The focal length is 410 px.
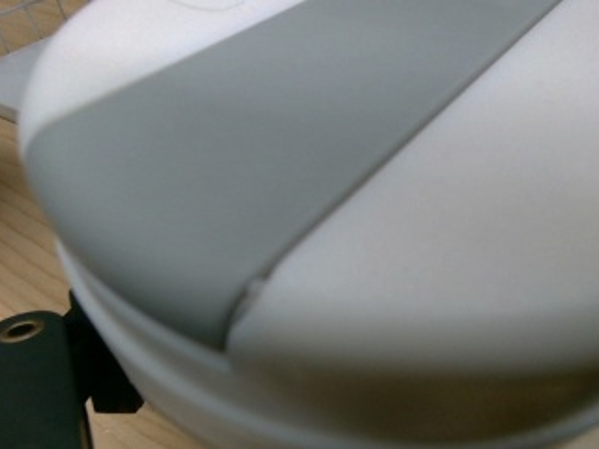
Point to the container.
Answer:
(364, 216)

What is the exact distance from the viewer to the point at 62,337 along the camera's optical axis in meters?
0.07

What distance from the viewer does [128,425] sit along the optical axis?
0.13 metres

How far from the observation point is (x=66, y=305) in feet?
0.54

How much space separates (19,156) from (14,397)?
0.721 ft

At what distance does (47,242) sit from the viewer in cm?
18.7

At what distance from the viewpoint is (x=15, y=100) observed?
0.788ft

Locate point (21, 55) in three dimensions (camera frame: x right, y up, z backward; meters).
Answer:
(-0.189, 0.115, -0.280)

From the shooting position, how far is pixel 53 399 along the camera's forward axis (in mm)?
55

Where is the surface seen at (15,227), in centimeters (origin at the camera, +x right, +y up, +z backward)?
(-13.3, -0.1, -19.3)

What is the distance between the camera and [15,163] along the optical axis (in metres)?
0.23

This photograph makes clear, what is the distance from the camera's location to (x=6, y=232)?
191 mm
